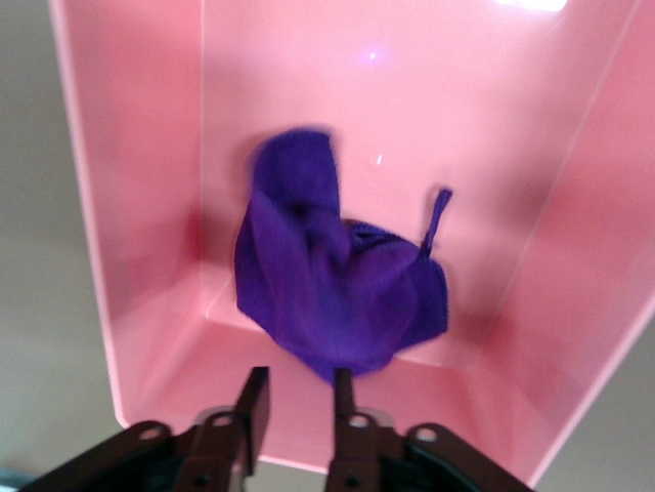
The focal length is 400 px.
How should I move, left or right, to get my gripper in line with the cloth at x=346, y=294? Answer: Right
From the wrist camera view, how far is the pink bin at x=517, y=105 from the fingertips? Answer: 19.2 centimetres
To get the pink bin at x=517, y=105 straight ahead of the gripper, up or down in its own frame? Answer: Up
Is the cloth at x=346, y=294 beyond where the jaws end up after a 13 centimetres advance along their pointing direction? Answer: No
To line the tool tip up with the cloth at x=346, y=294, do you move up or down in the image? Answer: Up
